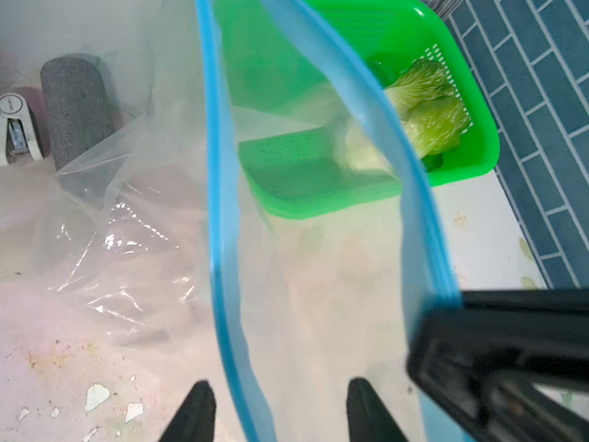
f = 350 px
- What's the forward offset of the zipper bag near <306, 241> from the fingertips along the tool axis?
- About 29.1 cm along the axis.
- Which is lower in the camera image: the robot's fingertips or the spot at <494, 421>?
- The spot at <494, 421> is lower in the camera image.
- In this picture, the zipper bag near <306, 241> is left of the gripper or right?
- The zipper bag near <306, 241>? right.
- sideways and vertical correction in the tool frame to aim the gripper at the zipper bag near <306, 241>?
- Move the gripper 3.2 cm to the right and 16.3 cm down.
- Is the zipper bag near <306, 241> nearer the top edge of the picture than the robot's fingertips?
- Yes.
